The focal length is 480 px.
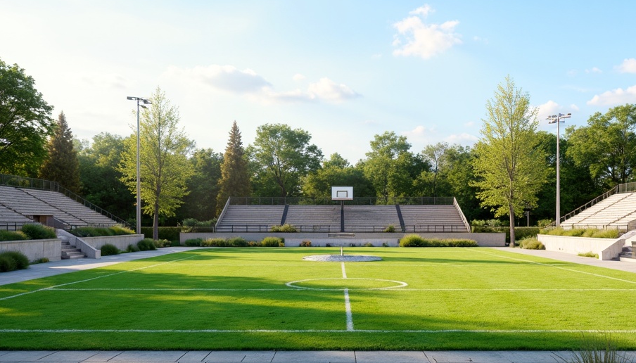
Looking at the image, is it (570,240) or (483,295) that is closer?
(483,295)

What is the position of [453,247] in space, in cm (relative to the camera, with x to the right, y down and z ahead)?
(1128, 554, 3957)

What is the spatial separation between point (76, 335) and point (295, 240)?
113ft

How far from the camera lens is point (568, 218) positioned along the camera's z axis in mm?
45784

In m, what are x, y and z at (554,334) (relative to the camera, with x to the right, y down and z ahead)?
(4.18, 2.71, 8.30)

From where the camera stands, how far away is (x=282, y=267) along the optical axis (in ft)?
70.5

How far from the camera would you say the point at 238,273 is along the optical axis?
1919 centimetres

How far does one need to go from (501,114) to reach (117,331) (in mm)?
42125

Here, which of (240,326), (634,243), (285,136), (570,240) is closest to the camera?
(240,326)

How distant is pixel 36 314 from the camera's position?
10930 mm

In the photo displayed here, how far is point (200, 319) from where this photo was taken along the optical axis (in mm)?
10070

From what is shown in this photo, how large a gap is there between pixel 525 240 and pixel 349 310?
31832 millimetres

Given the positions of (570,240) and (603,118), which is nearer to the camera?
(570,240)

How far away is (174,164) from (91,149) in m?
41.5

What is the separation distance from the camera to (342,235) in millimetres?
45458

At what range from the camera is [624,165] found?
199ft

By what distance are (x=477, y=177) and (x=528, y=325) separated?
201 ft

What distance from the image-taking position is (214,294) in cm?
1357

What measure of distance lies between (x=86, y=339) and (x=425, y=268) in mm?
15496

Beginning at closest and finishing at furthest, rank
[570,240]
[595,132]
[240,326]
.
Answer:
[240,326] < [570,240] < [595,132]

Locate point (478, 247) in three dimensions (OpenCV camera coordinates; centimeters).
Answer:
(1403, 574, 4136)

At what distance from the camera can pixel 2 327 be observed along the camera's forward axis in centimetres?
956

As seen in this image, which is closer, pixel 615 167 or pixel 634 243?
pixel 634 243
